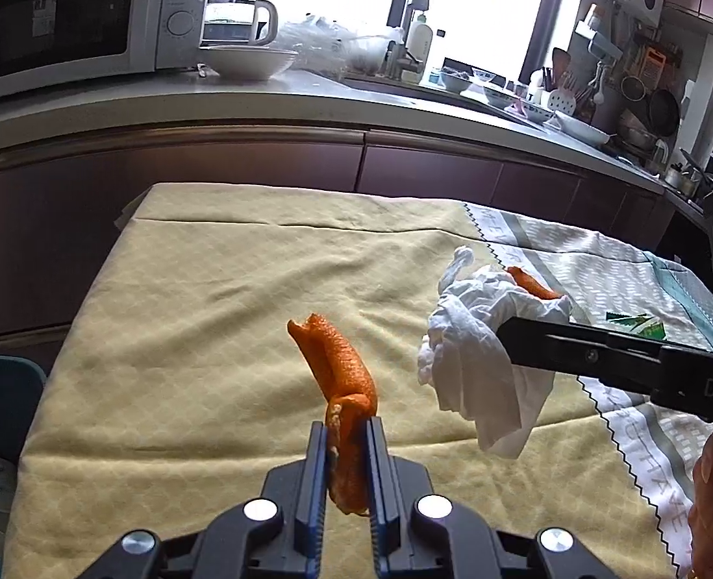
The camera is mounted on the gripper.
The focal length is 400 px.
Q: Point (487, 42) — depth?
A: Roughly 134.6 cm.
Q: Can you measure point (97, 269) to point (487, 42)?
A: Roughly 158.5 cm.
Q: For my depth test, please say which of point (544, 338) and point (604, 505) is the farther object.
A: Point (604, 505).
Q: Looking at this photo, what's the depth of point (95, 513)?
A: Roughly 12.5 cm.
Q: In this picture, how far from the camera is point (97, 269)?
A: Roughly 53.7 cm.
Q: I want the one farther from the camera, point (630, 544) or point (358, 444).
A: Point (630, 544).
